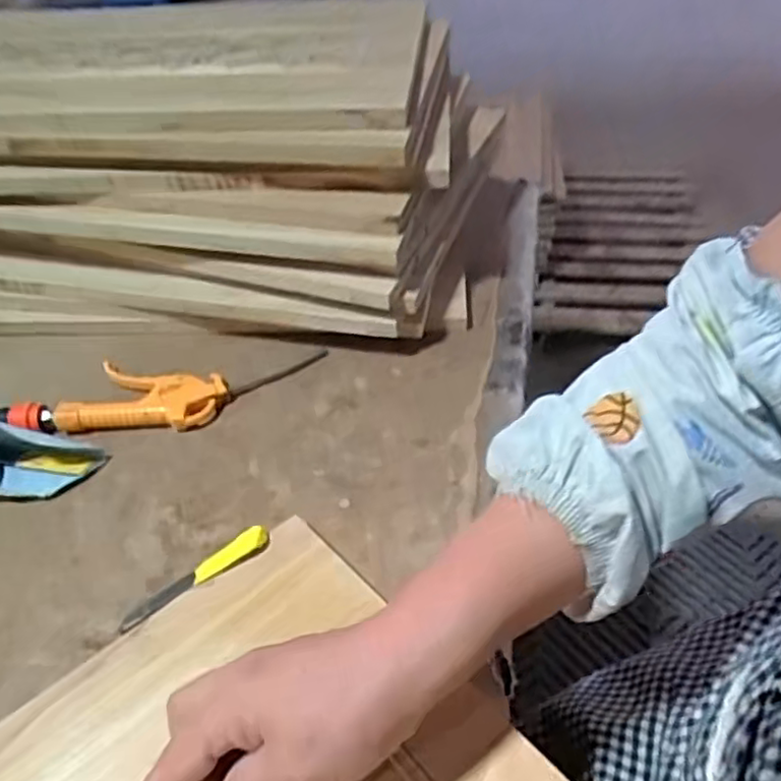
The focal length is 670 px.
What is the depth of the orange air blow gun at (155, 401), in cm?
57.5
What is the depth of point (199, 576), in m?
0.430
